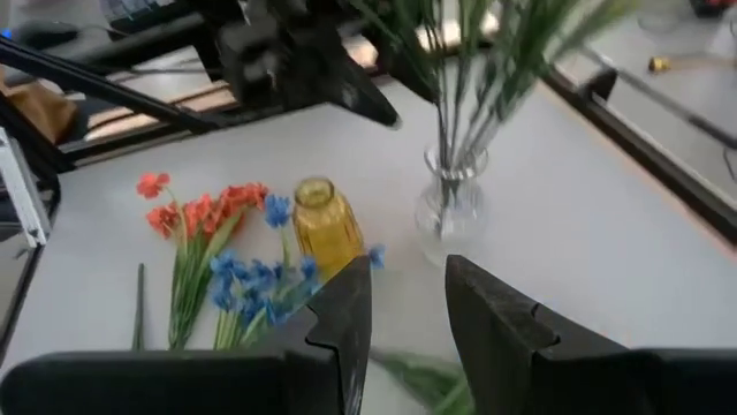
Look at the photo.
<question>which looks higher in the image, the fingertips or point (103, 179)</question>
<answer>point (103, 179)</answer>
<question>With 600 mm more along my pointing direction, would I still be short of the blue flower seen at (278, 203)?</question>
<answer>no</answer>
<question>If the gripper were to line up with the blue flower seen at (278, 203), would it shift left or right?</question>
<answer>left</answer>
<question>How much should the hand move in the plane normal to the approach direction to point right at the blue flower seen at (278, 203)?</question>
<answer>left: 112 mm / down: 76 mm</answer>
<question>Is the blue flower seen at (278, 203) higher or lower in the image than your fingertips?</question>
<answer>higher</answer>
